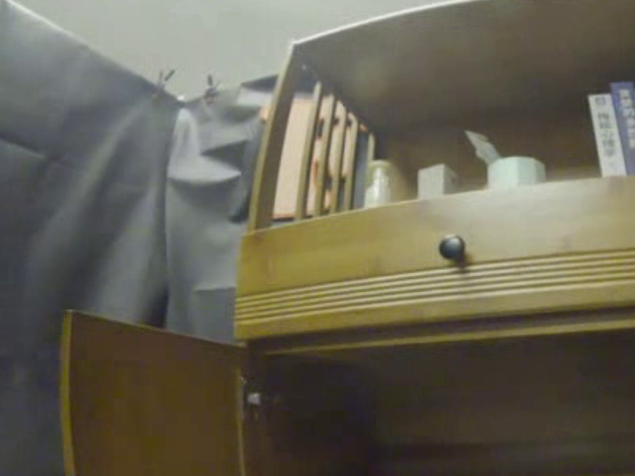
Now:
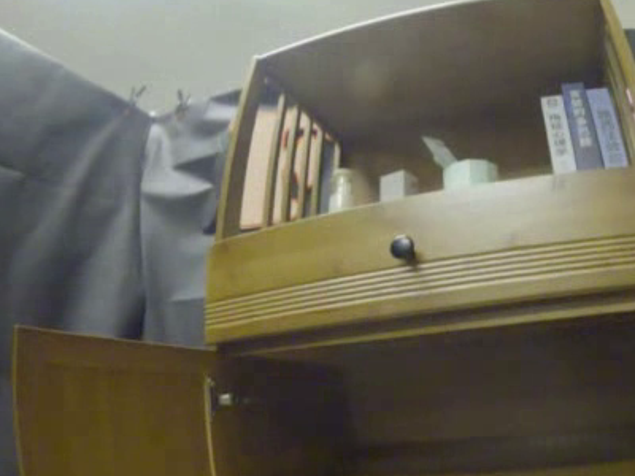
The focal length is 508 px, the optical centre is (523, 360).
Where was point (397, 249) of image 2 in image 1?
[446, 250]
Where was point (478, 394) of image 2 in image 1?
[512, 398]
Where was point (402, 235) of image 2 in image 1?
[451, 235]
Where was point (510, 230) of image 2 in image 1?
[562, 234]
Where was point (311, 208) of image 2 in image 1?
[345, 201]
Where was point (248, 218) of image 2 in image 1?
[281, 209]
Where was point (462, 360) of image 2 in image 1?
[497, 363]
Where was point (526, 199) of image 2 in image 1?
[578, 202]
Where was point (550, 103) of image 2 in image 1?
[598, 102]
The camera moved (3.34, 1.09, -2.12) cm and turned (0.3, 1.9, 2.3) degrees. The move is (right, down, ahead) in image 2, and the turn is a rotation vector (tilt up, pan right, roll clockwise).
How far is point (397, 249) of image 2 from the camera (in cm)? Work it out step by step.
Match in image 1: (446, 250)
Lens distortion: too large to triangulate
Estimated depth ≈ 49.7 cm
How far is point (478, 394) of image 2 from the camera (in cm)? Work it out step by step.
Match in image 1: (512, 398)
Lens distortion: small
With the camera's turn undone = (512, 398) rotated by (-0.3, -1.9, -2.3) degrees = (497, 401)
Shift in x = 497 - 478 = 19 px
Pixels from centre = 497 - 523 = -26 px
Depth = (focal length * move right - pixels from centre * move ahead) / shift = (508 * 3.34 - (-26) * (-2.12)) / 19 = (1696.72 - 55.12) / 19 = 1641.6 / 19 = 86.4 cm
